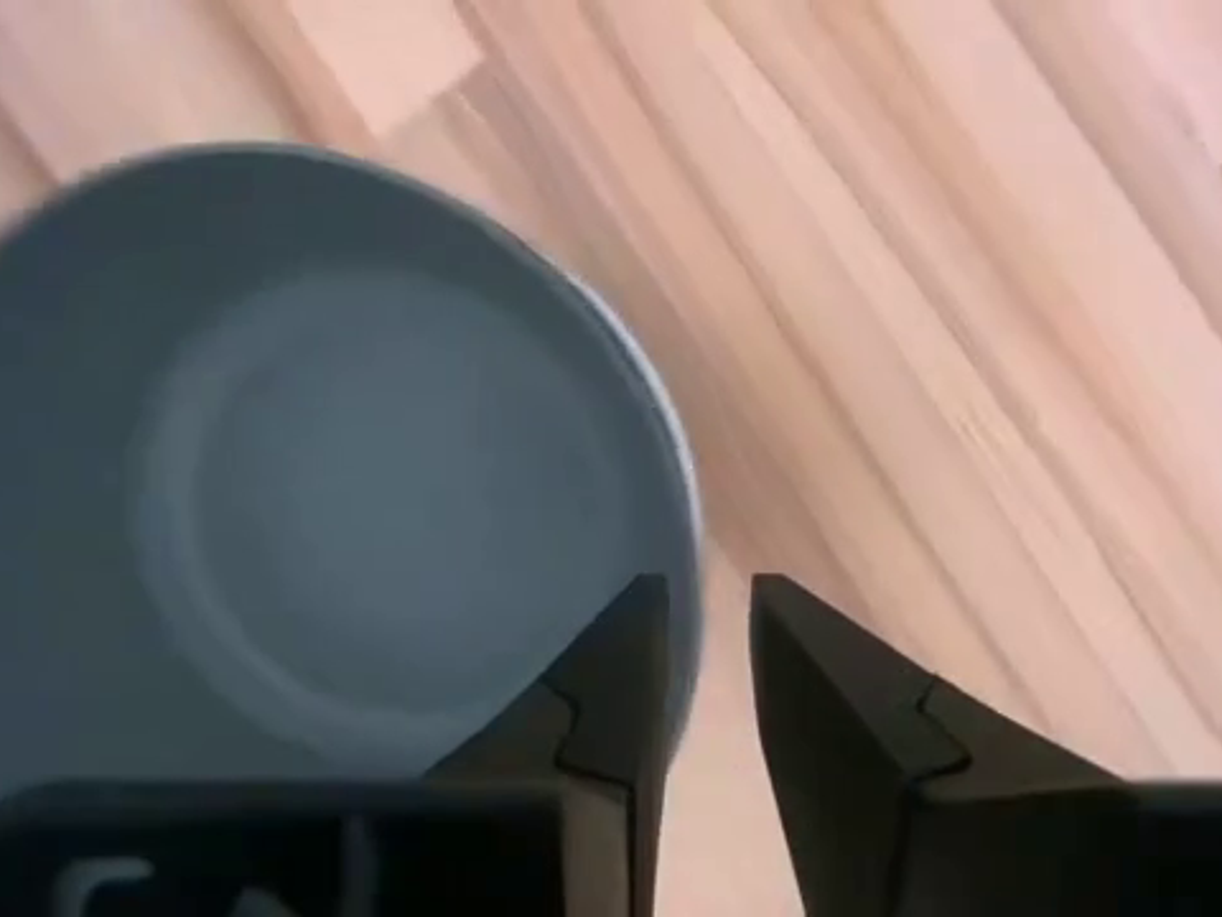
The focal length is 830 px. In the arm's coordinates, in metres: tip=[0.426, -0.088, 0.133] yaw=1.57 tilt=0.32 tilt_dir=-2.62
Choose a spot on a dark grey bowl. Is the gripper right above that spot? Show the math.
Dark grey bowl: at (296, 475)
Going straight down, the gripper lands at: (758, 492)
Error right in the image ≈ -0.116 m
Error up in the image ≈ 0.007 m
Image right, in the arm's axes = (cos(yaw), sin(yaw)) = (cos(1.57), sin(1.57)) = (0.001, 1.000)
Image up, in the arm's axes = (-sin(yaw), cos(yaw)) = (-1.000, 0.001)
Move = error right · image right + error up · image up = -0.116 · (0.001, 1.000) + 0.007 · (-1.000, 0.001) = (-0.007, -0.116) m
Target = tip + move = (0.426, -0.088) + (-0.007, -0.116) = (0.419, -0.204) m
Distance to move = √((-0.007)² + (-0.116)²) = 0.116 m
Lined up (within 0.02 m)? 0.116 ≥ 0.02, so no
